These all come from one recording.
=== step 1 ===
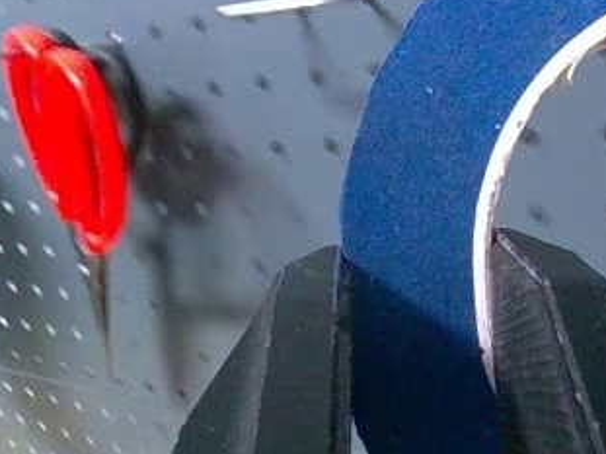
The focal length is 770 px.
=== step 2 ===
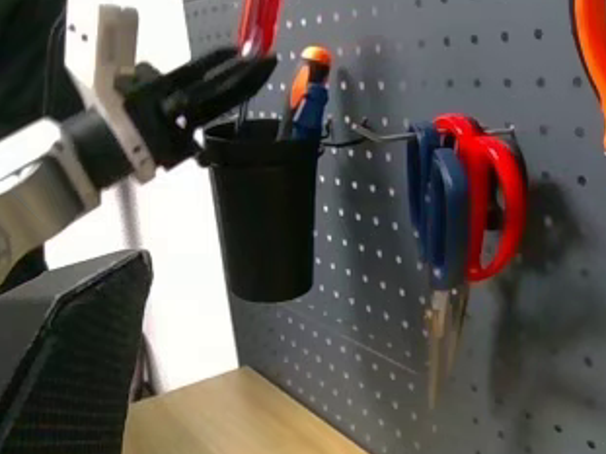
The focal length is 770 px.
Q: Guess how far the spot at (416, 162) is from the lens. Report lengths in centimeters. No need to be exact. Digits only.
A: 40
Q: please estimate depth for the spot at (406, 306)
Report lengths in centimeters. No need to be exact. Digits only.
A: 55
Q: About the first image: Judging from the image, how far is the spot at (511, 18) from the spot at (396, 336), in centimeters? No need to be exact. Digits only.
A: 4
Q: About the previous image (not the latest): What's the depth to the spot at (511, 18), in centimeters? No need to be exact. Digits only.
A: 10
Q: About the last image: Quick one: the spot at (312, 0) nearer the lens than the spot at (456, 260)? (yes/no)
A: No.
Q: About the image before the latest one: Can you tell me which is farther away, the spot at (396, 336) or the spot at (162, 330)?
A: spot at (162, 330)
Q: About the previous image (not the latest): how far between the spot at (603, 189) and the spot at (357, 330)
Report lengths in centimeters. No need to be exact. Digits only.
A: 15
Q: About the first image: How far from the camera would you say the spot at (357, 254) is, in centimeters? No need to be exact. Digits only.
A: 10
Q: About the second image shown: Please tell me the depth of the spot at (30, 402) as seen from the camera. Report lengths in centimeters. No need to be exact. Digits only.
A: 7
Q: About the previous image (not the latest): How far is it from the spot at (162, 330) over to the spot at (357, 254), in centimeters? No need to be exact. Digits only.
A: 29
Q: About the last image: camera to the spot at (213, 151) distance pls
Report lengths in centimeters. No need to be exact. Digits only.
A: 48
